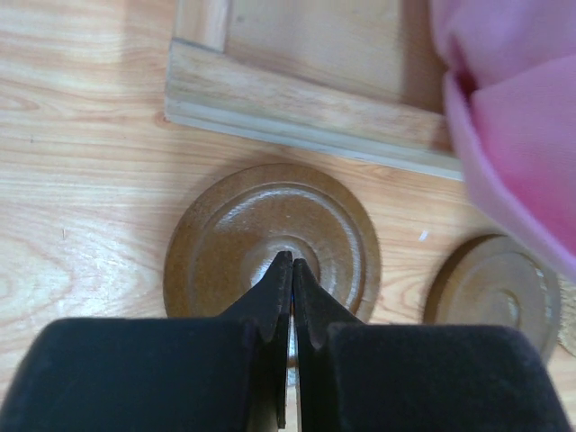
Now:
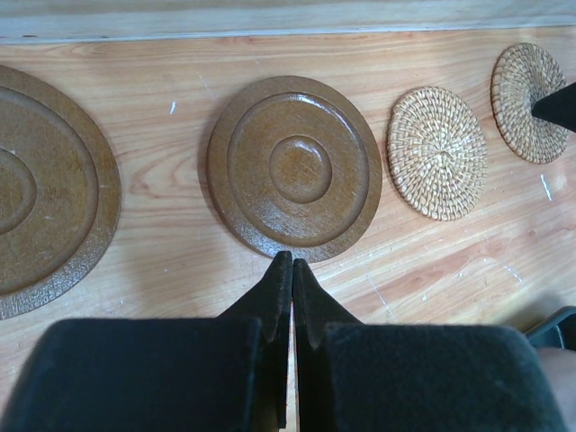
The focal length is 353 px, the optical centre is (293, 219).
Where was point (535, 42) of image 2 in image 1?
out of view
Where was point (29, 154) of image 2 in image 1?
[324, 254]
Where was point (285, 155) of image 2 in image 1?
[491, 303]
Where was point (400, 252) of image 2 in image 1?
hidden
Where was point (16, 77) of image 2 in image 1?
[341, 191]
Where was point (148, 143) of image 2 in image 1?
[396, 262]
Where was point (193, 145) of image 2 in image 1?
[425, 272]
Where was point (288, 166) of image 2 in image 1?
[489, 314]
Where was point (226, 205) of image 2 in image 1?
hidden
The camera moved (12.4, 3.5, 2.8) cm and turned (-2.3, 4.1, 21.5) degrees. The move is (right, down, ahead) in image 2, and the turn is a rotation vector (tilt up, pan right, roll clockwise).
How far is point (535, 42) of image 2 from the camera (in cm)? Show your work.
Same point in image 1: out of view, so can't triangulate
Estimated depth ≈ 31.9 cm
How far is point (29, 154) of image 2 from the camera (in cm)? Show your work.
Same point in image 1: (324, 254)
Lens distortion: small
With the camera's turn undone = (324, 254) rotated by (2.3, -4.1, -21.5) degrees = (307, 231)
Shift in x = 307 - 29 = 278 px
Pixels from centre = 307 - 293 = 14 px
Depth = (focal length × move right - pixels from centre × move ahead) / shift = (353 × 12.4 - 14 × 2.8) / 278 = (4377.2 - 39.2) / 278 = 4338 / 278 = 15.6 cm
